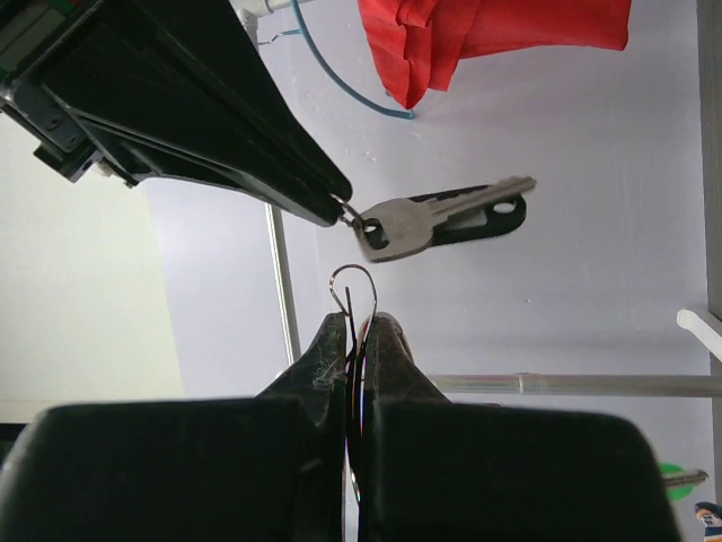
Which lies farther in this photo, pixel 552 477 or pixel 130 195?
pixel 130 195

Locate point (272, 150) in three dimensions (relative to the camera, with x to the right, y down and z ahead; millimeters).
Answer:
(-24, -34, 122)

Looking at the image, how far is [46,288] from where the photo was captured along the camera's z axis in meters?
1.095

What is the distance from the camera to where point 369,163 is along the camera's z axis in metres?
0.737

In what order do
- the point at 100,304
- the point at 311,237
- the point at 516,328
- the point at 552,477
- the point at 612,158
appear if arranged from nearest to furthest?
1. the point at 552,477
2. the point at 612,158
3. the point at 516,328
4. the point at 311,237
5. the point at 100,304

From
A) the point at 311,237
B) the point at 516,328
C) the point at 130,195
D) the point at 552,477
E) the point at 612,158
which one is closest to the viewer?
the point at 552,477

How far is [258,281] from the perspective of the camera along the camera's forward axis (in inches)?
33.13

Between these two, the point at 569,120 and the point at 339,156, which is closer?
the point at 569,120

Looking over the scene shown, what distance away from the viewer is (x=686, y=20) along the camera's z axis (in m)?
0.573

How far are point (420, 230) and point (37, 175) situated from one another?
123.5cm

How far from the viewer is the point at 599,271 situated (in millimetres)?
658

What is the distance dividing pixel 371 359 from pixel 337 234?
0.681m

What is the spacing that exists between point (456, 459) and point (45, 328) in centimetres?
136.5

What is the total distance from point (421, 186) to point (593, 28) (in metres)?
0.310

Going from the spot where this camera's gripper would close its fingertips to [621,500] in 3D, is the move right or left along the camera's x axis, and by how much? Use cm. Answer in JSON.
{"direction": "right", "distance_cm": 2.1}

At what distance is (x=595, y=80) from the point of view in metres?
0.619

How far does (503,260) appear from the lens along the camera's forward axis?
696mm

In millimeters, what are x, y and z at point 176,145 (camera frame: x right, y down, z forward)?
(-48, -33, 115)

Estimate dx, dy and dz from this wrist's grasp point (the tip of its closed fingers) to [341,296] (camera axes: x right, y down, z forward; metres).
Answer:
(-0.033, 0.025, 0.645)

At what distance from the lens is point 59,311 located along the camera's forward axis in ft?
3.593

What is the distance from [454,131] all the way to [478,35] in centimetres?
17.7

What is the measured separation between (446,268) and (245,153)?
24.81 inches

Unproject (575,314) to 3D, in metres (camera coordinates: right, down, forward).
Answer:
(0.331, 0.064, 0.677)

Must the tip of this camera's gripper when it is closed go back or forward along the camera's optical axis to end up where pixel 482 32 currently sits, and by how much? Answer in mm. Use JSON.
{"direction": "forward", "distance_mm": 367}

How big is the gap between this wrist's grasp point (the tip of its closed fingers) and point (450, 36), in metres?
0.486

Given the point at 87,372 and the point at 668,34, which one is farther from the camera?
the point at 87,372

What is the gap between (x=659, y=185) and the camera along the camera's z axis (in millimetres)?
615
